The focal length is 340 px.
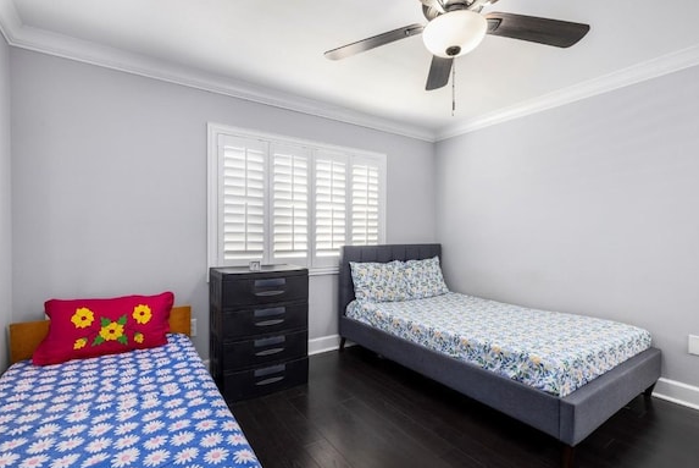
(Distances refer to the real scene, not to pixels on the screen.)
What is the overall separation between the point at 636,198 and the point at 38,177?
4273 mm

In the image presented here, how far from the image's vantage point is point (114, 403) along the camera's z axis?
1462mm

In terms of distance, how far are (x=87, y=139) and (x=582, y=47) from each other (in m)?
3.44

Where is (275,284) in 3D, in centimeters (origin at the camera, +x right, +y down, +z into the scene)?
(-58, 39, 265)

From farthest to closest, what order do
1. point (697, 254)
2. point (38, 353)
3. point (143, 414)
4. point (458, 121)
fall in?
point (458, 121)
point (697, 254)
point (38, 353)
point (143, 414)

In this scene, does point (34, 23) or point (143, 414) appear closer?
point (143, 414)

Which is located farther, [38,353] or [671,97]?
[671,97]

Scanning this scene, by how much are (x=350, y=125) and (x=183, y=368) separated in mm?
2773

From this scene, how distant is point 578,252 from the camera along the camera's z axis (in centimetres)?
303

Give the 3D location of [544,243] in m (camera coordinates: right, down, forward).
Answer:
(1.84, 0.09, 3.28)

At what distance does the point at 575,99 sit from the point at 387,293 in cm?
240

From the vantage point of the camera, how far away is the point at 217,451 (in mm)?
1137

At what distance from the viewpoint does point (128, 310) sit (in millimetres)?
2180

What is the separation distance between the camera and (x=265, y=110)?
3.12 metres

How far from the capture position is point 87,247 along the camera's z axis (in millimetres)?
2360

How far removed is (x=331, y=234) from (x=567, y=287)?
223 cm

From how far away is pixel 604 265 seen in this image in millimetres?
2866

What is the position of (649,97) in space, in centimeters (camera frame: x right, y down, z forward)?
(226, -103, 264)

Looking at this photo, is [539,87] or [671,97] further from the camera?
[539,87]

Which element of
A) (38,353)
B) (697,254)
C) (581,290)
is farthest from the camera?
(581,290)

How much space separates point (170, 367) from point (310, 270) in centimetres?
165

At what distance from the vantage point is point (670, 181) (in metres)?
2.54

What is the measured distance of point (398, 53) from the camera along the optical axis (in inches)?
96.5
